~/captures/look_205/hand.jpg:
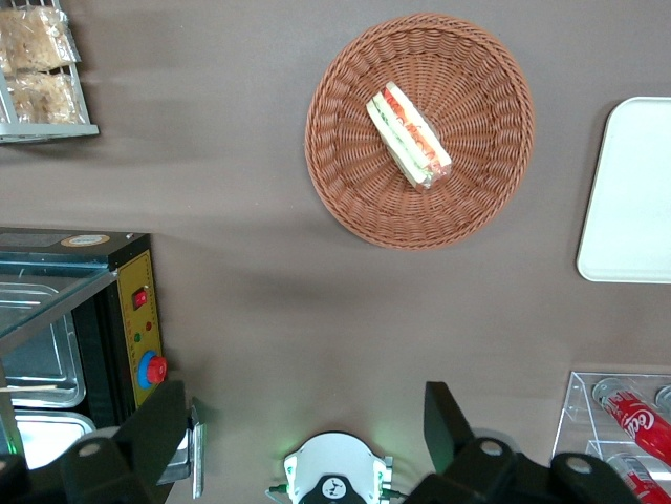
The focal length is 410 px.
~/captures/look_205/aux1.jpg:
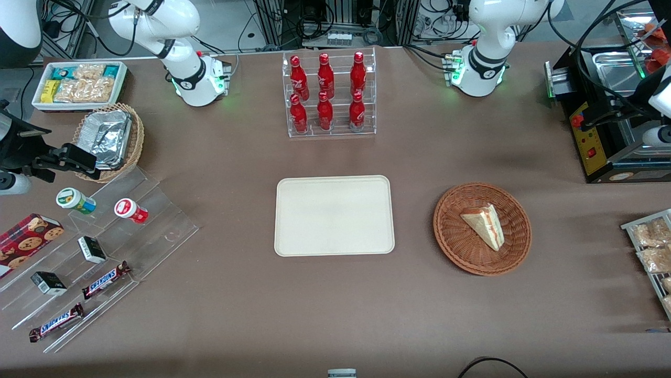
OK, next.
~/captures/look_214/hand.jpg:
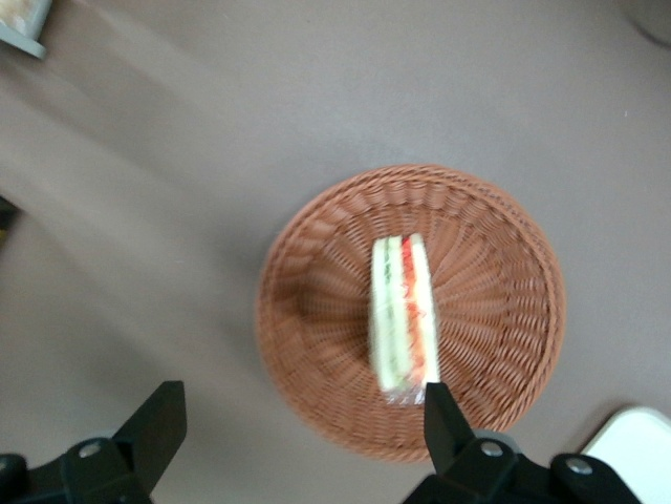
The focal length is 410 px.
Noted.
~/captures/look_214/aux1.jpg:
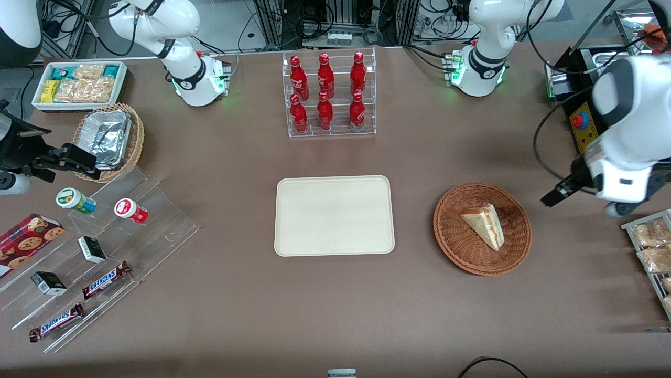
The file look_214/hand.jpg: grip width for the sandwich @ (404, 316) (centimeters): 5.7
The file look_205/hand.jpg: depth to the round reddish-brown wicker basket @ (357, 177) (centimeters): 58.5
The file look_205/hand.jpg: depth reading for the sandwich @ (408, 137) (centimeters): 48.6
